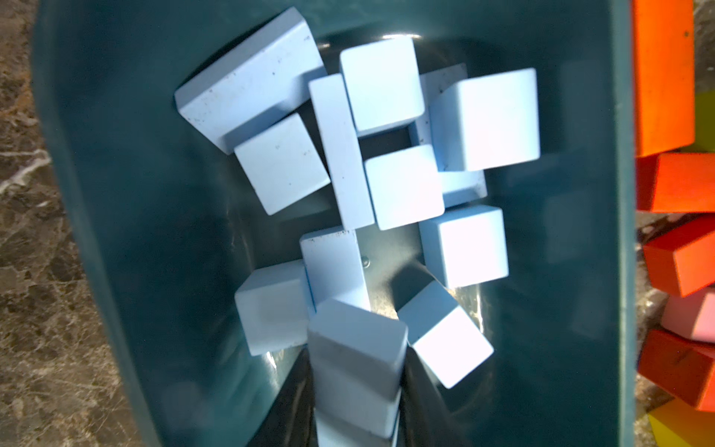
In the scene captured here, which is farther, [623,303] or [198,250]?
[198,250]

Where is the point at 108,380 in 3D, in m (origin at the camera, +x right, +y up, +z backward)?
(-0.142, -0.090, -0.146)

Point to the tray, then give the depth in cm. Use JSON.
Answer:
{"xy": [116, 194], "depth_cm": 7.9}

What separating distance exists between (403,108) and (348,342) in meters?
0.084

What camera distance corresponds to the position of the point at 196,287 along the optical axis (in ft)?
0.357

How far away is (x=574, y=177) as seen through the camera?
0.088 metres

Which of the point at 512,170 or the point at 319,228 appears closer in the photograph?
the point at 512,170

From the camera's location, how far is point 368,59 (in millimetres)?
99

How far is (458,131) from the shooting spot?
9.3 centimetres

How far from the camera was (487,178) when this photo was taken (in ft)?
0.427

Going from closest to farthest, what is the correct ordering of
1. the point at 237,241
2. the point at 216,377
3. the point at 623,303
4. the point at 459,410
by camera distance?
the point at 623,303 → the point at 216,377 → the point at 237,241 → the point at 459,410

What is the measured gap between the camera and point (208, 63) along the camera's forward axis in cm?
11.0

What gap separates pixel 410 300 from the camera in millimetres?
145

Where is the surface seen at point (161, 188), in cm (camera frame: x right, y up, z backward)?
(-7.4, 1.0, -9.8)

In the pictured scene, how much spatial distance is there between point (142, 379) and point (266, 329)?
0.044 metres

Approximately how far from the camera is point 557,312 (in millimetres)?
105

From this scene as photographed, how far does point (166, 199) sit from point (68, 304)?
0.346 feet

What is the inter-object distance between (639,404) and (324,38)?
0.954 feet
